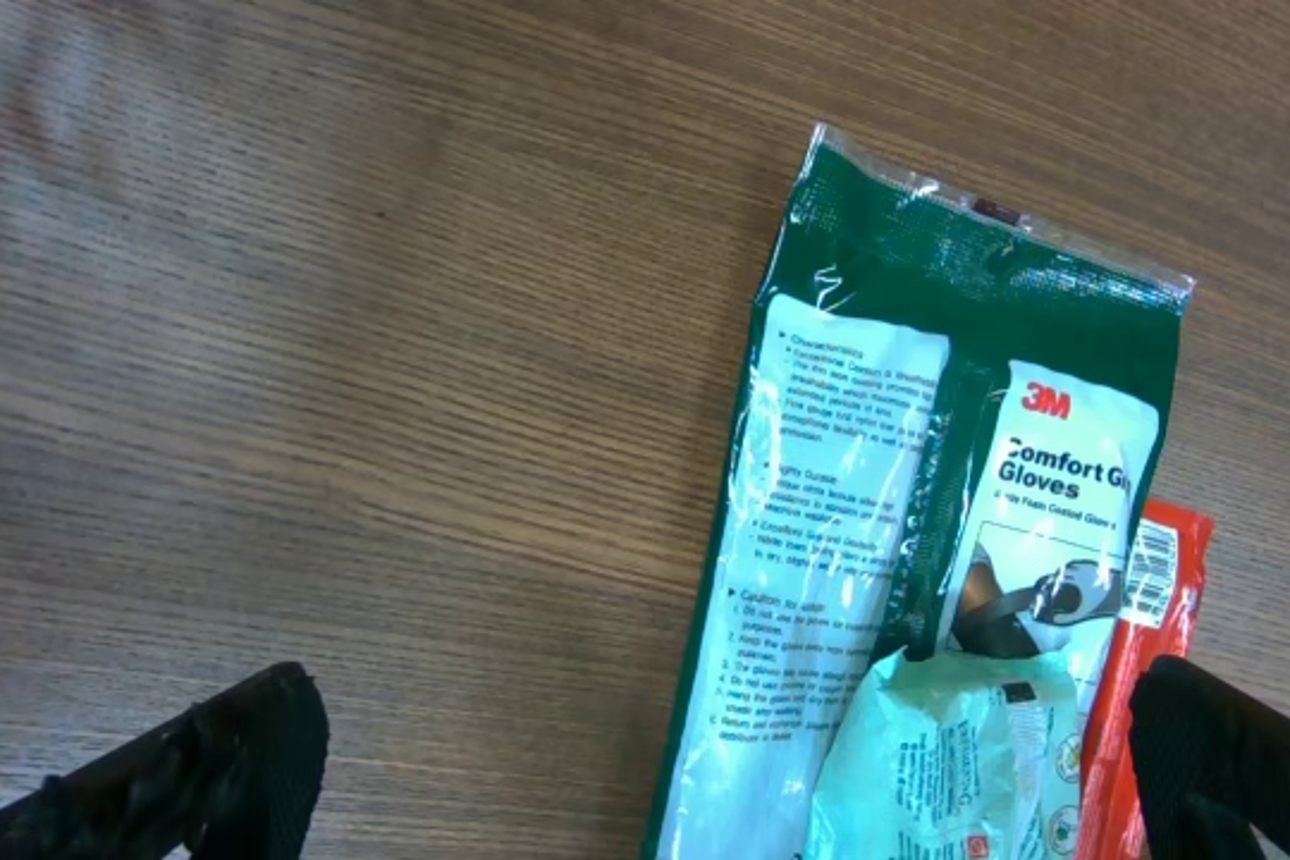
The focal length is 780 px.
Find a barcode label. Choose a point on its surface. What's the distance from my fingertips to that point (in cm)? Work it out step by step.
Where the fingertips would meet: at (726, 706), depth ≈ 9.5 cm
Barcode label: at (1155, 545), depth ≈ 23.8 cm
Forward = object depth - fingertip depth = 23.8 - 9.5 = 14.3 cm
Right of the fingertips ≈ 13.1 cm
Down from the fingertips ≈ 0.1 cm
Distance = √(forward² + right² + down²) = √(14.3² + 13.1² + 0.1²) = 19.4 cm
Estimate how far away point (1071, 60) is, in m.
0.236
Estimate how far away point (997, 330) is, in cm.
21.6
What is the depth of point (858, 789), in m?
0.183
